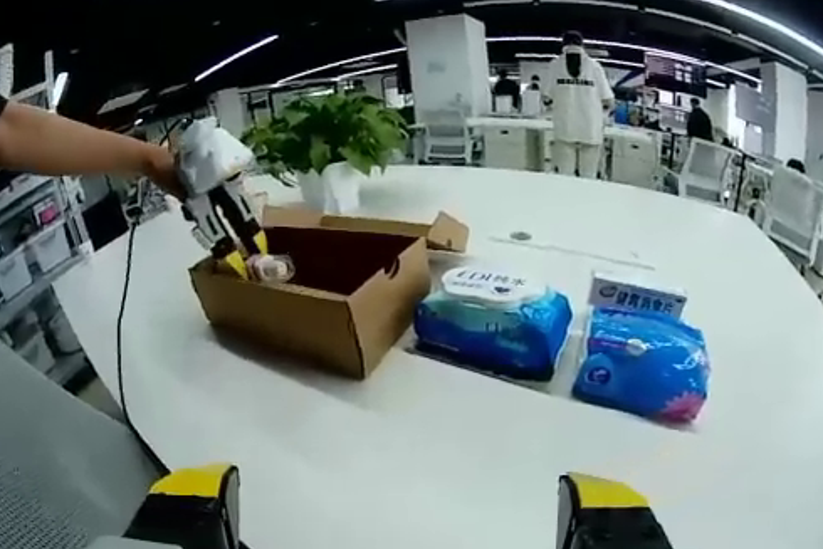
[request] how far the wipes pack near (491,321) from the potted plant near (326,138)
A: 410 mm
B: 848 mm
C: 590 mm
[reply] C
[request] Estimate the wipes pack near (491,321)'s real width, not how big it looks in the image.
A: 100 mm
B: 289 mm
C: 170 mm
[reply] A
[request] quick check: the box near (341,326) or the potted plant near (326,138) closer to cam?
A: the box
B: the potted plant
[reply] A
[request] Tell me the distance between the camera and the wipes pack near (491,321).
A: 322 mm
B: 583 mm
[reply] A
